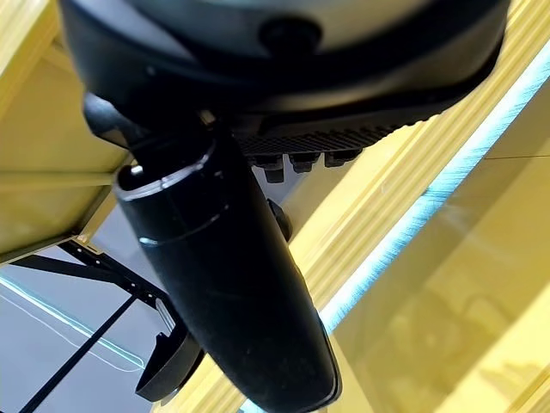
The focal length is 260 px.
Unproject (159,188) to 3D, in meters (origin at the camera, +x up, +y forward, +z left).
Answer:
(0.005, 0.050, 0.022)

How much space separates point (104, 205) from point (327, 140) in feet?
2.66

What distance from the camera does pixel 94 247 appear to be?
738 millimetres

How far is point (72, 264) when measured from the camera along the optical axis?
66.3 cm

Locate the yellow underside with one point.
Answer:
(429, 285)

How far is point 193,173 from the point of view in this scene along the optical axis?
0.162ft

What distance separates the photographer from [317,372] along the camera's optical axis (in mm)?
72

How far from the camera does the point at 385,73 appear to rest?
1.91 inches

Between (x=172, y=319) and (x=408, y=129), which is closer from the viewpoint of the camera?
(x=408, y=129)

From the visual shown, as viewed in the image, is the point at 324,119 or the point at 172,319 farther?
the point at 172,319

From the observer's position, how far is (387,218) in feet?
0.74

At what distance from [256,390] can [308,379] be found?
0.01 meters

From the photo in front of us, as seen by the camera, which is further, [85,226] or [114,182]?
[85,226]

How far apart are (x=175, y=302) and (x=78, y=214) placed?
2.648 feet

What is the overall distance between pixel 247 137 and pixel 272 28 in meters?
0.03

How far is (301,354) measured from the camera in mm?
68

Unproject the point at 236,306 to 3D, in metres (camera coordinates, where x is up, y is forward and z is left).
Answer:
(-0.021, 0.059, 0.009)

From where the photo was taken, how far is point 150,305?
2.513 ft
